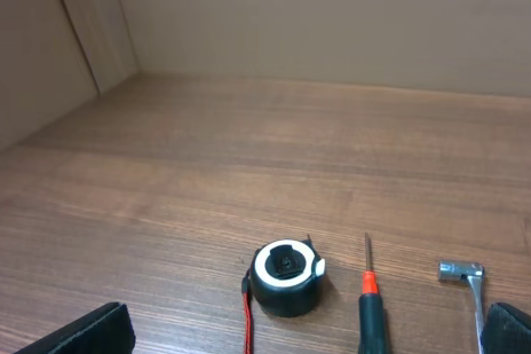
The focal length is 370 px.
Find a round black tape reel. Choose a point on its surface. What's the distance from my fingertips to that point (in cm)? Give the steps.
Where the fingertips would meet: at (307, 321), depth ≈ 9.5 cm
Round black tape reel: at (288, 266), depth ≈ 27.3 cm
Ahead = object depth - fingertip depth = 27.3 - 9.5 = 17.8 cm
Right of the fingertips ≈ -1.5 cm
Down from the fingertips ≈ 2.3 cm
Distance = sqrt(ahead^2 + right^2 + down^2) = sqrt(17.8^2 + (-1.5)^2 + 2.3^2) = 18.0 cm
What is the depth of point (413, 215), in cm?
35.7
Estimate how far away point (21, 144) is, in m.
0.498
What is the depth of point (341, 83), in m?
0.621
